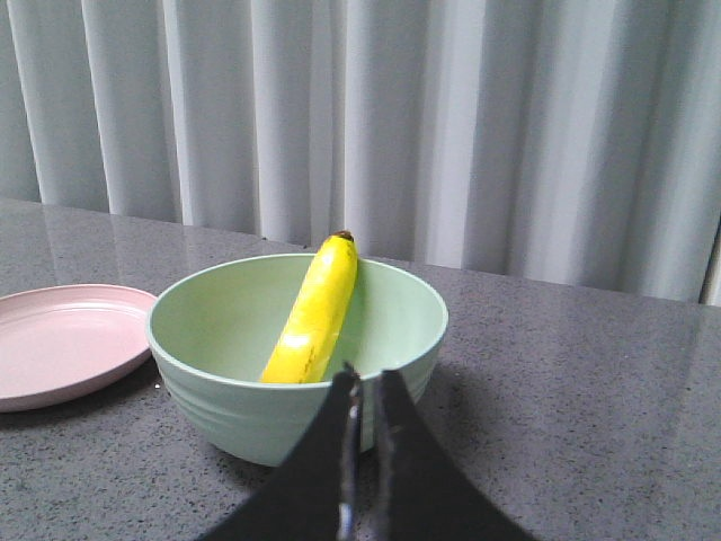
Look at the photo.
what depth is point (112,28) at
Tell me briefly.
The range from the camera to point (112,28) is 79.2 centimetres.

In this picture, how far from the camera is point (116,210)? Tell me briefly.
The camera sees point (116,210) at a depth of 91.3 centimetres.

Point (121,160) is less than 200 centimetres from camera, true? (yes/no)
yes

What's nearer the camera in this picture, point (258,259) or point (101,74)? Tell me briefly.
In the comparison between point (258,259) and point (101,74), the closer to the camera is point (258,259).

